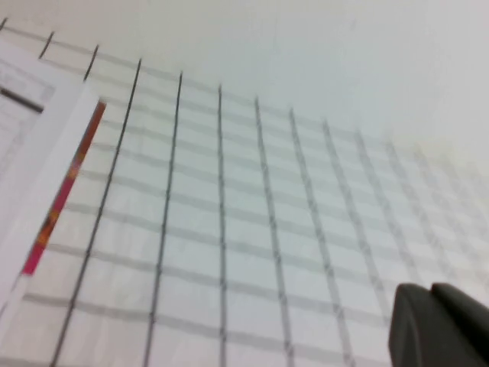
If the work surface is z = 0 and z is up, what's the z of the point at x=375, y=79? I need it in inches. 3 inches
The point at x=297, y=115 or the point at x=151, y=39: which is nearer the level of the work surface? the point at x=297, y=115
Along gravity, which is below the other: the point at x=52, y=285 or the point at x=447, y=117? the point at x=52, y=285
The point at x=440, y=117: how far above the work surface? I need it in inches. 2 inches
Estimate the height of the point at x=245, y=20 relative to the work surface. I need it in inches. 3 inches
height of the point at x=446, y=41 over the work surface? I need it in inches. 6 inches
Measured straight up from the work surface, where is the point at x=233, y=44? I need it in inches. 2 inches
